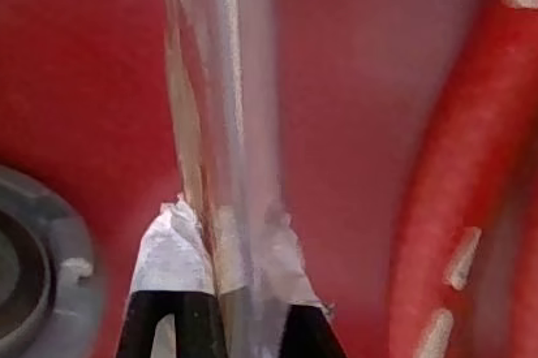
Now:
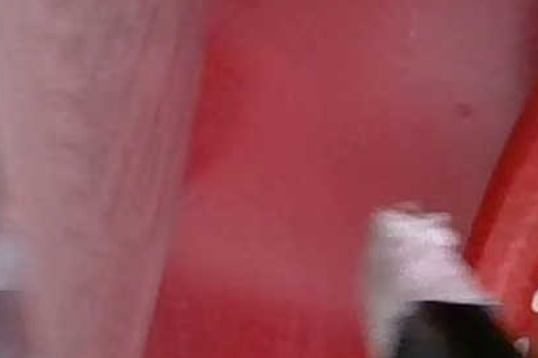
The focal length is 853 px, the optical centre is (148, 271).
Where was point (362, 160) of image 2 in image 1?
[320, 154]
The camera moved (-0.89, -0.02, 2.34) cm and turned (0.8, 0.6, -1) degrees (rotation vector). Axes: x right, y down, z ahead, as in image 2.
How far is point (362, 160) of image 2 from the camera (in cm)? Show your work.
Same point in image 1: (320, 154)
Lens distortion: small
Without the rotation = (320, 154) rotated by (-0.8, -0.6, 1) degrees = (312, 169)
Parallax in x = 312 - 362 = -50 px
Pixels from centre = 312 - 148 = 164 px
Depth = (focal length · move right - pixels from centre · move ahead) / parallax = (853 · (-0.89) - 164 · 2.34) / (-50) = (-759.17 - 383.76) / (-50) = -1142.93 / (-50) = 22.9 cm
